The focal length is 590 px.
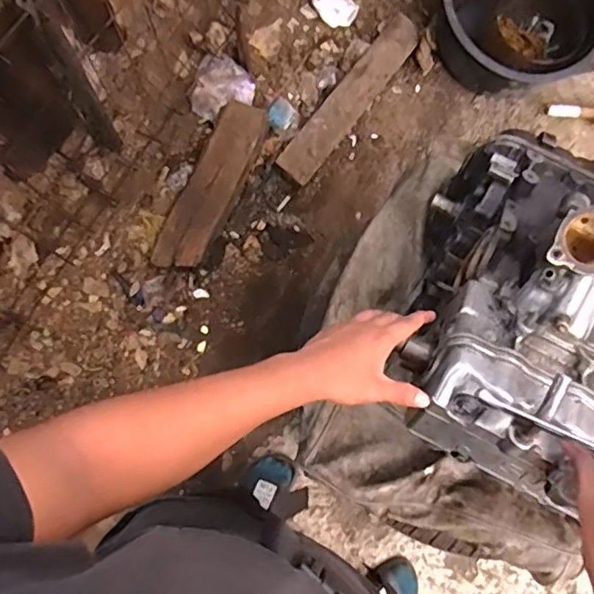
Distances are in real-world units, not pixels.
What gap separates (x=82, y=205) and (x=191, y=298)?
1.081 feet

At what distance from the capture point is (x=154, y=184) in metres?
1.421

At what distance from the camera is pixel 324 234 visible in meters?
1.497

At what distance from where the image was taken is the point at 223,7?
1.431 metres

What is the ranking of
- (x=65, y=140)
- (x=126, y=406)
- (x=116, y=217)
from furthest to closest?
(x=116, y=217), (x=65, y=140), (x=126, y=406)

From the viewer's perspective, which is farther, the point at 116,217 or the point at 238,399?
the point at 116,217

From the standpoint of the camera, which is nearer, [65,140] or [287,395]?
[287,395]

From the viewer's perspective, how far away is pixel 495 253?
64.9 cm

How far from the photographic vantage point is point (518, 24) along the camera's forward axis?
155.7 centimetres

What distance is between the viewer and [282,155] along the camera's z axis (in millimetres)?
1461

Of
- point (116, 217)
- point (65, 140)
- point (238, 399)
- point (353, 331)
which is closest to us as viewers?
point (238, 399)

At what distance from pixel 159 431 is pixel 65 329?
1.017 m

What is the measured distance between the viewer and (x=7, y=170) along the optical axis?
111.2 centimetres

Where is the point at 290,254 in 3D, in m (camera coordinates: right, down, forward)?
(-0.017, -0.105, 1.468)

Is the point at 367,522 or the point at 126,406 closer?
the point at 126,406

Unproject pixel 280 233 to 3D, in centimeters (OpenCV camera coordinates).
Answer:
(-4.1, -15.9, 147.6)

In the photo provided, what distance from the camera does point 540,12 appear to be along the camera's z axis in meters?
1.550

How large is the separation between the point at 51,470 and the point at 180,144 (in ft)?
3.927

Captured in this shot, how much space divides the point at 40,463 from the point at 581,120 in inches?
63.60

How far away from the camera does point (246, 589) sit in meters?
0.320

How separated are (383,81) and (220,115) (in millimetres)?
445

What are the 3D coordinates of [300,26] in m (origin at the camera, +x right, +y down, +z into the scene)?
(0.009, -0.709, 1.545)

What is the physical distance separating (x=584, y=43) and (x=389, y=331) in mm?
1275
